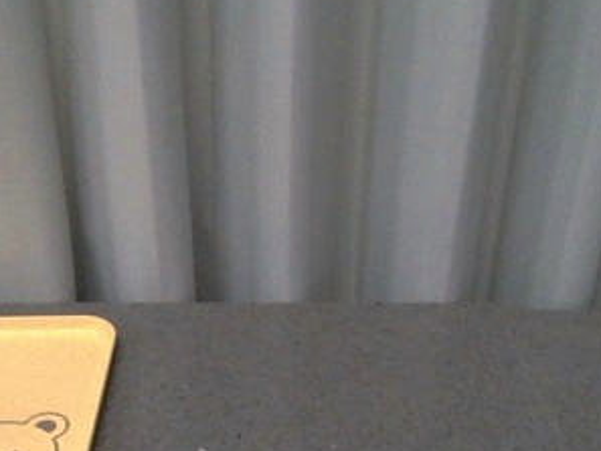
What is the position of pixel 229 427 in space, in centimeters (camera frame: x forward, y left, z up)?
(56.4, 5.1, -14.5)

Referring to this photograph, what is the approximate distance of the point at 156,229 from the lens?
709 mm

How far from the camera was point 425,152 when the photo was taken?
2.308 feet

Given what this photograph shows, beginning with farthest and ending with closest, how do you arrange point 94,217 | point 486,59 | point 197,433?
point 94,217 → point 486,59 → point 197,433

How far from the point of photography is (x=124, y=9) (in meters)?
0.634

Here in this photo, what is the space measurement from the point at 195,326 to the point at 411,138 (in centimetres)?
24.6

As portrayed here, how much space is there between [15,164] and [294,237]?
0.245m

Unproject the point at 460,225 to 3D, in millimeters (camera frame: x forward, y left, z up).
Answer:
(723, -140, -2)

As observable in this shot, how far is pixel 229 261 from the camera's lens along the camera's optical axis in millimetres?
755

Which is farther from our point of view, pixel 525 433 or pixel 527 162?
pixel 527 162

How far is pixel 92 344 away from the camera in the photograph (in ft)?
2.173

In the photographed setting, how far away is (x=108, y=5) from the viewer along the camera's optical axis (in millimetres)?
635

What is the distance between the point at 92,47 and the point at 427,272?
34.9cm

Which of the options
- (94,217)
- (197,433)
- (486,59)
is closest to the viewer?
(197,433)

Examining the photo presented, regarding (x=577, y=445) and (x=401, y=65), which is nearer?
(x=577, y=445)

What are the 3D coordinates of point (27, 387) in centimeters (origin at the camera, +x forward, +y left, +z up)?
(60.2, 21.1, -12.4)

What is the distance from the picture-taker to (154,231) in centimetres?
70.8

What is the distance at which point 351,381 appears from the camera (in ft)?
2.053

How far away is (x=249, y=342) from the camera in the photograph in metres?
0.679

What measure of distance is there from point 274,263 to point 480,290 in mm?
201

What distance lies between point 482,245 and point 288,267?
18.2cm

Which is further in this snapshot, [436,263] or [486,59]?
[436,263]

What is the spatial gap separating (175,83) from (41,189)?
0.145 meters
